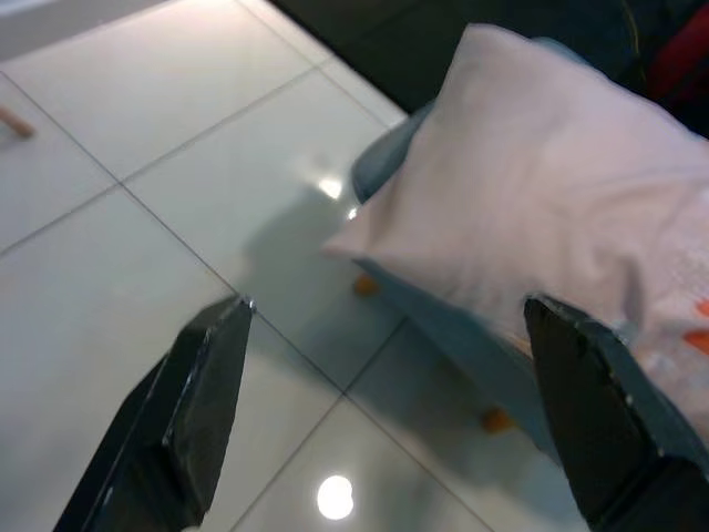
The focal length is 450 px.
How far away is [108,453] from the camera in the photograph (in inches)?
2.61

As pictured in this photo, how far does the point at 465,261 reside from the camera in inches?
15.88

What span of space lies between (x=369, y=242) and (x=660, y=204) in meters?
0.270

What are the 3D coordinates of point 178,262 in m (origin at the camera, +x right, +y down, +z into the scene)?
(-0.335, -0.010, 0.843)

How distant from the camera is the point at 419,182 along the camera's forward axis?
43.3 cm

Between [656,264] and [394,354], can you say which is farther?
[394,354]

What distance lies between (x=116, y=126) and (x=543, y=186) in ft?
2.886

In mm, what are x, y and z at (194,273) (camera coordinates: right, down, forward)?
(-305, 11, 841)

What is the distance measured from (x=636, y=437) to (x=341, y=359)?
0.793 metres

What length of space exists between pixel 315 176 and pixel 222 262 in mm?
302

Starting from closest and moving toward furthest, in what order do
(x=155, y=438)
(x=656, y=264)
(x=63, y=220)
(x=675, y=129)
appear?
(x=155, y=438)
(x=656, y=264)
(x=675, y=129)
(x=63, y=220)

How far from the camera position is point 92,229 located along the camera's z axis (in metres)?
0.828

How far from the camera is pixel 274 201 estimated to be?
3.161 feet

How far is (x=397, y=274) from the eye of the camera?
1.381ft

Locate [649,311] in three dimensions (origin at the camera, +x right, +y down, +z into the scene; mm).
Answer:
(254, 39, 394)

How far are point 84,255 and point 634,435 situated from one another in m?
0.910

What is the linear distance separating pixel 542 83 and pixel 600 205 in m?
0.175

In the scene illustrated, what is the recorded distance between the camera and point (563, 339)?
0.094 m

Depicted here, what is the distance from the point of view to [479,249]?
1.314 feet

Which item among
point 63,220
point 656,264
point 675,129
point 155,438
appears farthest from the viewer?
point 63,220

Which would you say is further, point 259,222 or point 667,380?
point 259,222

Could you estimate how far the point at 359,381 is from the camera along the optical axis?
838mm
